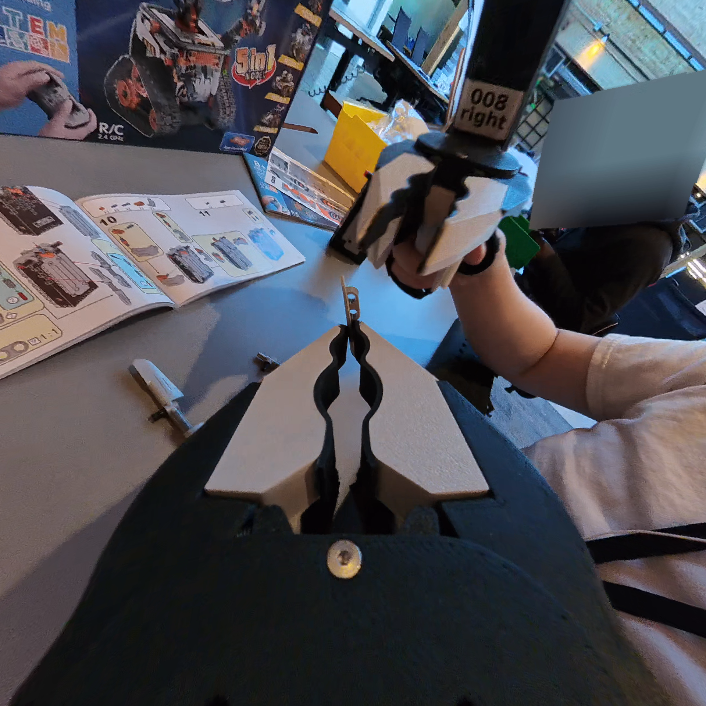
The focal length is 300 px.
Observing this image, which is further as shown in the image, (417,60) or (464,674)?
(417,60)

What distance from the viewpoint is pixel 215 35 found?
0.294 meters

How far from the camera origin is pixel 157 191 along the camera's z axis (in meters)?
0.311

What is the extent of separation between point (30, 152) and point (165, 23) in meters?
0.163

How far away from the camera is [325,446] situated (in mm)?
75

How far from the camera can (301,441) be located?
7.6cm

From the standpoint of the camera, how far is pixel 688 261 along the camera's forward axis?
484.2 cm

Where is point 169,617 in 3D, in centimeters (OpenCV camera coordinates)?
(-2.7, 3.9, 4.4)

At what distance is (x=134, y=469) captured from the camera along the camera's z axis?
0.181m

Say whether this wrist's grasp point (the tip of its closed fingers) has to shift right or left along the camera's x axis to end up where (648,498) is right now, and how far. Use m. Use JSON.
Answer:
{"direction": "right", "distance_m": 0.235}

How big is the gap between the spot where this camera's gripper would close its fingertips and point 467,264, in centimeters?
13.2

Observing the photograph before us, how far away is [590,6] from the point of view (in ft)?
15.313

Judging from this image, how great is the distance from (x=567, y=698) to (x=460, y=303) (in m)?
0.341

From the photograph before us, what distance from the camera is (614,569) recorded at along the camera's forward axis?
0.218 m

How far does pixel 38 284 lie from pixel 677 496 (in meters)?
0.479

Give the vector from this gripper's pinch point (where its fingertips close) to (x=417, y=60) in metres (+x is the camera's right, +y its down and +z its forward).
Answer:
(0.973, -4.374, 4.285)

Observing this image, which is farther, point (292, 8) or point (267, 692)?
point (292, 8)

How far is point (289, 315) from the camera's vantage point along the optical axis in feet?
1.051

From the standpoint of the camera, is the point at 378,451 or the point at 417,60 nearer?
the point at 378,451

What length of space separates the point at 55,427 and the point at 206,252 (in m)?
0.191

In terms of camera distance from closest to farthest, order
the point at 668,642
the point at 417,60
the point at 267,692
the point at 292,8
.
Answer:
the point at 267,692, the point at 668,642, the point at 292,8, the point at 417,60

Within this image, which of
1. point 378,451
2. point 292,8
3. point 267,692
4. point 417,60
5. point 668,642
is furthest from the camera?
point 417,60

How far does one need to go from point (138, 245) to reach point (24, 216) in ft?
0.216

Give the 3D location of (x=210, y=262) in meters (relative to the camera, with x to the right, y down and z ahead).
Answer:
(-0.139, -0.088, 0.289)

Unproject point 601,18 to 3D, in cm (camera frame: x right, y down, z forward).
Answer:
(390.4, -524.9, 464.9)

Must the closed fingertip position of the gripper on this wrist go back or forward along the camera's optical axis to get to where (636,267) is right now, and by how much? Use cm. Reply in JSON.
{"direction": "forward", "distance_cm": 73.1}

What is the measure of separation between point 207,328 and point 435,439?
0.783 feet
